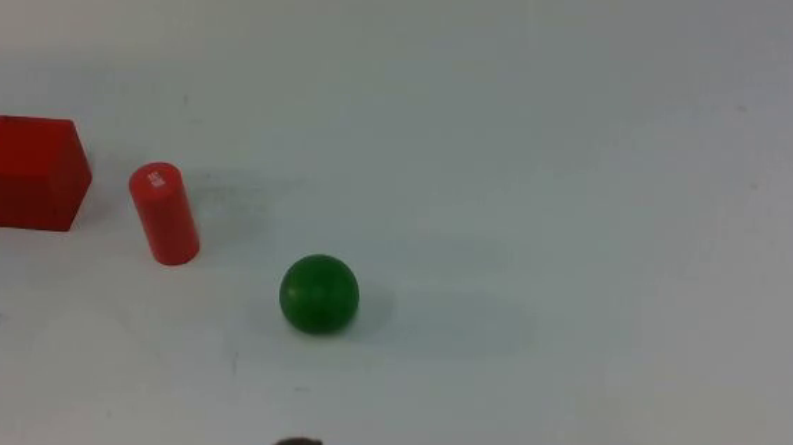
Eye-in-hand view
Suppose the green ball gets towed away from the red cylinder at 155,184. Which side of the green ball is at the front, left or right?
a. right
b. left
a
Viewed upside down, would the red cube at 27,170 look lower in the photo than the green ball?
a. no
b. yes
b
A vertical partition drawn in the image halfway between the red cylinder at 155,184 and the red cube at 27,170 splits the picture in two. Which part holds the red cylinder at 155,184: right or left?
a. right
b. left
a
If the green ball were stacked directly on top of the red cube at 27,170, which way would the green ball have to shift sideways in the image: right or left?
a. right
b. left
b
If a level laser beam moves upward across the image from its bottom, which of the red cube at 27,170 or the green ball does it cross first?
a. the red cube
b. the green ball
b
